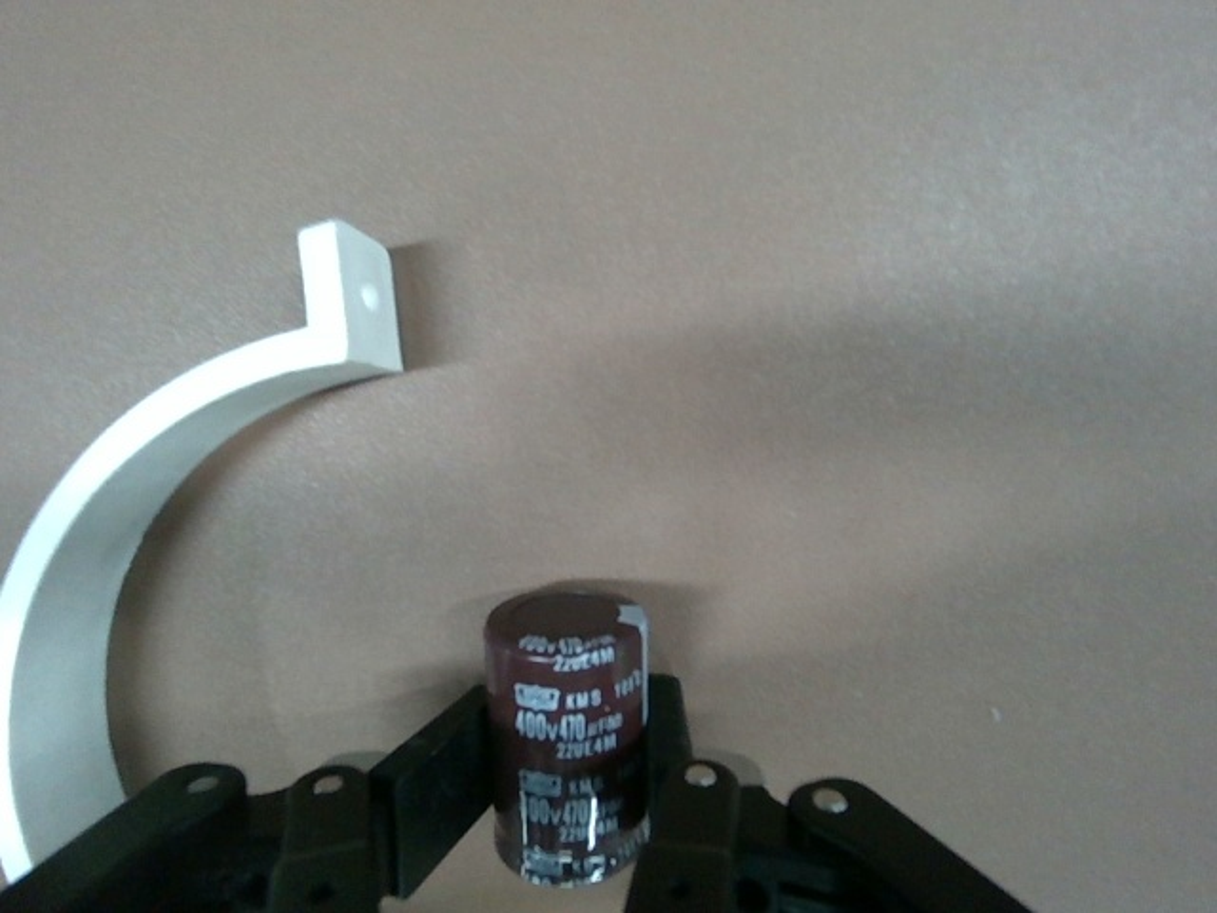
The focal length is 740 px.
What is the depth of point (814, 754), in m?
0.156
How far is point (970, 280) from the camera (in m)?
0.144
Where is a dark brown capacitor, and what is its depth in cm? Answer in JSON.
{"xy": [563, 651], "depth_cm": 11.9}
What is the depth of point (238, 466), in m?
0.156
